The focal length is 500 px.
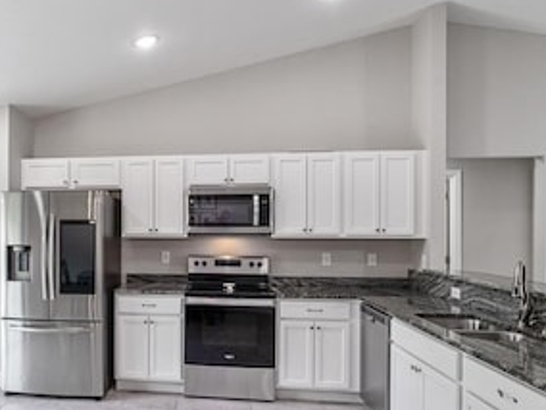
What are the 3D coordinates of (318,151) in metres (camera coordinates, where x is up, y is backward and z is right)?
(0.49, -4.95, 0.35)

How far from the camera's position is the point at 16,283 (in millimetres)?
3852

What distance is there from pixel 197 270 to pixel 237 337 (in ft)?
2.47

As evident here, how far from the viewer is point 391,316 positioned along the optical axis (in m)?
3.61

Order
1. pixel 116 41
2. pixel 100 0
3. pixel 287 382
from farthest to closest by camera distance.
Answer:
pixel 287 382 → pixel 116 41 → pixel 100 0

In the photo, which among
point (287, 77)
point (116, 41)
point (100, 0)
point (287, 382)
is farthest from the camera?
point (287, 77)

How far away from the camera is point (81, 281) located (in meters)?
3.96

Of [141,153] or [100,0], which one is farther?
[141,153]

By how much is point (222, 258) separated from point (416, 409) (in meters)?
2.08

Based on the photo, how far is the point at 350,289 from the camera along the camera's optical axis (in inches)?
188

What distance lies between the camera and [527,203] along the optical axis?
5.59 metres

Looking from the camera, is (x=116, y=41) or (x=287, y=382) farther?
(x=287, y=382)

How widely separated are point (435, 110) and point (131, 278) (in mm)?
3055

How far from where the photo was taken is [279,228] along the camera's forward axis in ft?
15.0

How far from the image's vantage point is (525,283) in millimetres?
3257

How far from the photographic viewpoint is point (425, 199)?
15.3ft

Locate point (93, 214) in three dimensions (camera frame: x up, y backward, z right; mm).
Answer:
(-80, -3992, -1533)

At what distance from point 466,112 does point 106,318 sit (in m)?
3.75

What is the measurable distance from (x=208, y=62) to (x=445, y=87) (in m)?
1.98

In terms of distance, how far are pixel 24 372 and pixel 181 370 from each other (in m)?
1.38

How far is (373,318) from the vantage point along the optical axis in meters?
3.97

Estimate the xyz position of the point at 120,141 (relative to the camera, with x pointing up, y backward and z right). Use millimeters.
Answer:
(640, -4806, -1547)
